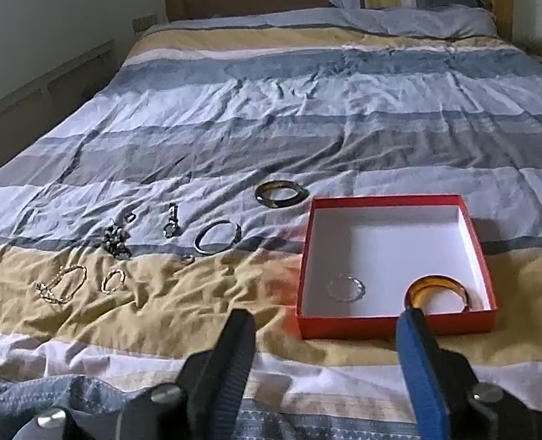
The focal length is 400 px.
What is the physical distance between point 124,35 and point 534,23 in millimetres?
2391

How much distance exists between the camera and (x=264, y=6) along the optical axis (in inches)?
73.33

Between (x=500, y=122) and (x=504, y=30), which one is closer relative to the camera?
(x=500, y=122)

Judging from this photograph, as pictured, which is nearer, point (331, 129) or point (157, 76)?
point (331, 129)

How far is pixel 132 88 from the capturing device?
134.7 centimetres

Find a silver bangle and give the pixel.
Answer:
[216,236]

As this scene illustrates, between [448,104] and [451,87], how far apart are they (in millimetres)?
148

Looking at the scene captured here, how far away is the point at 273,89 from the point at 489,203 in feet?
2.418

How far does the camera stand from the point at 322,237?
53.3 centimetres

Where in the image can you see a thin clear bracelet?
[346,286]

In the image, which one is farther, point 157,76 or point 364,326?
point 157,76

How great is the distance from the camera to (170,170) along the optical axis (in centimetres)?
75.6

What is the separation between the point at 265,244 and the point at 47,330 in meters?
0.329

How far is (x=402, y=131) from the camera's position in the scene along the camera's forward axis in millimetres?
756

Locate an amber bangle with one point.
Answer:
(439, 288)

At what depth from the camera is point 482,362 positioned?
33.1 centimetres

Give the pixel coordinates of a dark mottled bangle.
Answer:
[281, 192]

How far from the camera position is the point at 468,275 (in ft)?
1.410

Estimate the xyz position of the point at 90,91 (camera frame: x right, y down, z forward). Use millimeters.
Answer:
(-1083, -737, 2088)

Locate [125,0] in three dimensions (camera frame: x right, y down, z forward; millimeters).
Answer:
(-922, -1299, 2025)

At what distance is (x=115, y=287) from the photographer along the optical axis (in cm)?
50.6
